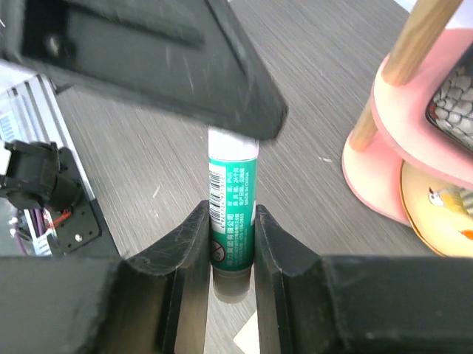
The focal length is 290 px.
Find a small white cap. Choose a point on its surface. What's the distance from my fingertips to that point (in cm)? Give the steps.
Where the fingertips would meet: at (232, 211), depth ≈ 14.9 cm
Small white cap: at (230, 284), depth ≈ 12.1 cm
Forward = object depth − fingertip depth = 12.1 − 14.9 = -2.8 cm
Right of the fingertips ≈ 0.0 cm
Down from the fingertips ≈ 2.7 cm
Total distance = √(forward² + right² + down²) = √((-2.8)² + 0.0² + 2.7²) = 3.9 cm
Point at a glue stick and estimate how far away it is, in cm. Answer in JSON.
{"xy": [232, 151], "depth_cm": 10.5}
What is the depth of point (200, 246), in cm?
9.7
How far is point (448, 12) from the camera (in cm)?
22.1
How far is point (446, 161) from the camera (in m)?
0.268
